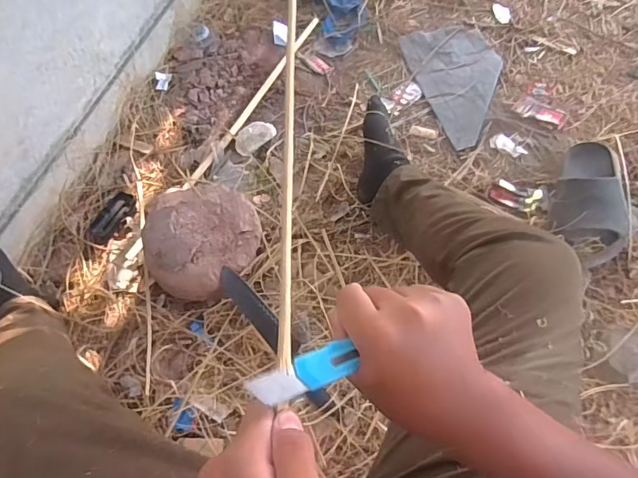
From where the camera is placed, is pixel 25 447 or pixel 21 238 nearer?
pixel 25 447

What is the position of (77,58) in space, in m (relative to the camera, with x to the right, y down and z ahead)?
(-0.477, -0.355, 0.891)

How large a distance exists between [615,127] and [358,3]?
0.69 meters

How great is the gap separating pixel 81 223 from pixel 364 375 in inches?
32.71

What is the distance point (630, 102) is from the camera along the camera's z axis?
959 mm

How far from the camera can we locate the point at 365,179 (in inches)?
36.49

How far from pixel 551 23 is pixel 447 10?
24.9 centimetres

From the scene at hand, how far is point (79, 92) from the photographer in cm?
91.9

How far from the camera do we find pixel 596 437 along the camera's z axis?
681 millimetres

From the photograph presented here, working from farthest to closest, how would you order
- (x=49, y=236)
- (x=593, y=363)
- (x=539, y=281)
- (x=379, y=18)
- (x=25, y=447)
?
(x=379, y=18), (x=49, y=236), (x=593, y=363), (x=539, y=281), (x=25, y=447)

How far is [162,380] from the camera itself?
79.6 centimetres

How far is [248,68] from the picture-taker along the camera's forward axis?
3.815ft

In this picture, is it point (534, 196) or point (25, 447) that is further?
point (534, 196)

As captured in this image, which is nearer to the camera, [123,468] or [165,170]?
[123,468]

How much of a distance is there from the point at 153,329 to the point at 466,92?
2.703ft

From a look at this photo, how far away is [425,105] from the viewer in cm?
105.2

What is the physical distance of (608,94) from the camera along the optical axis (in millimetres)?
983

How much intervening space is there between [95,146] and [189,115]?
21.9cm

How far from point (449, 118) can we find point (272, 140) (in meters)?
0.39

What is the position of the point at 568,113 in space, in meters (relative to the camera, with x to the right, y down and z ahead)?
(0.521, -0.264, 0.977)

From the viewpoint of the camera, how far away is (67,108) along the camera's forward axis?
895 millimetres

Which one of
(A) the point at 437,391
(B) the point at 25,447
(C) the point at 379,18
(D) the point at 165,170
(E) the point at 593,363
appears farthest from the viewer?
(C) the point at 379,18

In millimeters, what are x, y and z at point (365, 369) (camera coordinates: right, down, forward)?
(30, 85, 302)
